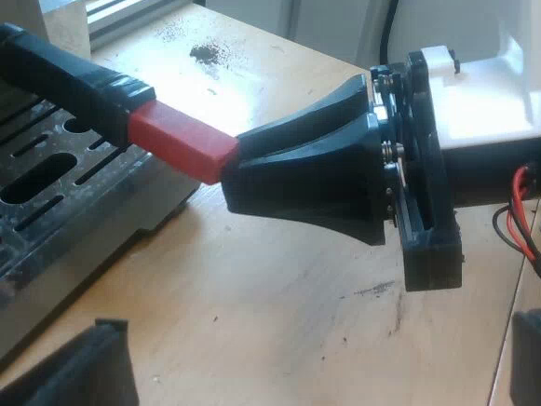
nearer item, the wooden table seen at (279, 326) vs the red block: the red block
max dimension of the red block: 5 centimeters
